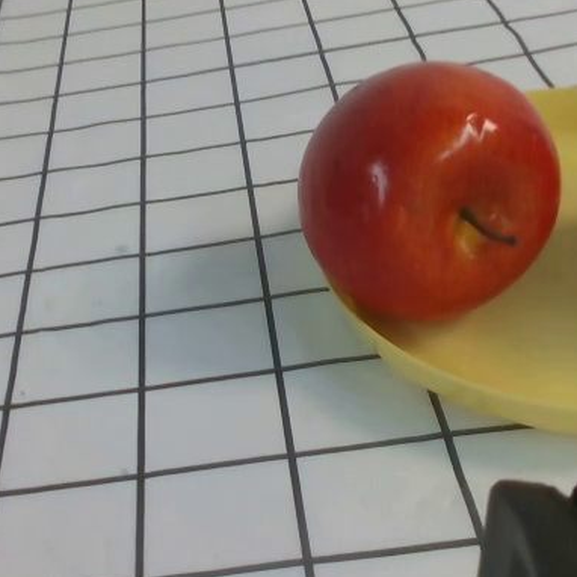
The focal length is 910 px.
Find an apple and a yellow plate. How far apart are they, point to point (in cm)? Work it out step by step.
Apple: at (431, 186), depth ≈ 26.7 cm
Yellow plate: at (574, 351), depth ≈ 30.0 cm
Offset across the image ≈ 7.2 cm
Depth offset = 30.0 - 26.7 = 3.3 cm
Total distance = √(offset across the image² + depth offset²) = √(7.2² + 3.3²) = 7.9 cm
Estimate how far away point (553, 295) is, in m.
0.321
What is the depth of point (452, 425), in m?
0.287
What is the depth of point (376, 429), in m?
0.290
